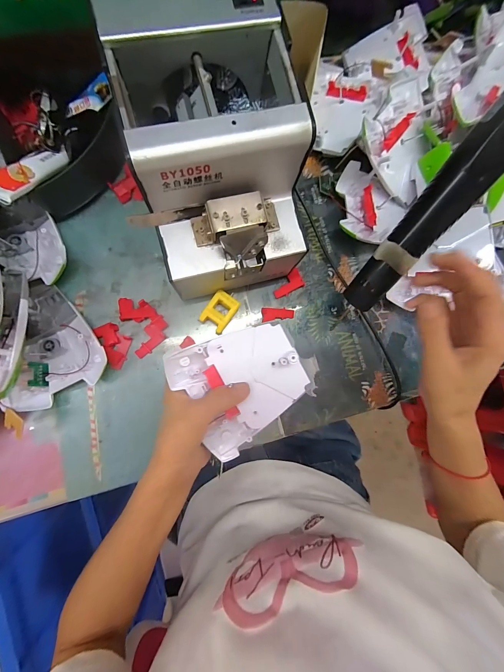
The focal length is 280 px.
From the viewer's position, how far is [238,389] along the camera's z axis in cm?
22.6

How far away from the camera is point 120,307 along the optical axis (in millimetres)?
294

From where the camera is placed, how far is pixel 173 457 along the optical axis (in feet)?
0.732

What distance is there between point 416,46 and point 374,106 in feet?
0.423

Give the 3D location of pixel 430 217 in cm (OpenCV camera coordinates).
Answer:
(14.9, -10.0, 23.1)

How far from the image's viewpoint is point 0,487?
0.896ft

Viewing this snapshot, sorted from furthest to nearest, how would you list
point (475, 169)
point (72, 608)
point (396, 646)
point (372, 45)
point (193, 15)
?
1. point (372, 45)
2. point (72, 608)
3. point (475, 169)
4. point (193, 15)
5. point (396, 646)

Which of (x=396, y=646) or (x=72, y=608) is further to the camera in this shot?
(x=72, y=608)

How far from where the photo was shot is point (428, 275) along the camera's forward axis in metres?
0.233

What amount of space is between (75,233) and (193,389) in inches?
8.73

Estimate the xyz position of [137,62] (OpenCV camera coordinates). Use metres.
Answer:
(-0.080, -0.192, 0.194)

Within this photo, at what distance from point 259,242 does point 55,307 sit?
220 mm

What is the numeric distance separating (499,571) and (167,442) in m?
0.291

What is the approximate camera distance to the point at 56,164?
256 mm

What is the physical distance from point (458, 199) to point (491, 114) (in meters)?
0.053

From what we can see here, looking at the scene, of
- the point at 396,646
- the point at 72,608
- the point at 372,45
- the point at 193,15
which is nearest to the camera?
the point at 396,646

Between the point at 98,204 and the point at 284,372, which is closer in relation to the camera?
the point at 284,372

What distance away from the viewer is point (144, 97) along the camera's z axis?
21.7cm

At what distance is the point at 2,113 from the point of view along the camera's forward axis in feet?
0.879

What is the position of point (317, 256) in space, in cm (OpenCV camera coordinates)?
(7.8, -9.5, 33.1)

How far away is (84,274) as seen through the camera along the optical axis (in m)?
0.297

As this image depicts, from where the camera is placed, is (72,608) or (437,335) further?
(72,608)

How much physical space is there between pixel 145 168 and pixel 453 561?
36.8 cm
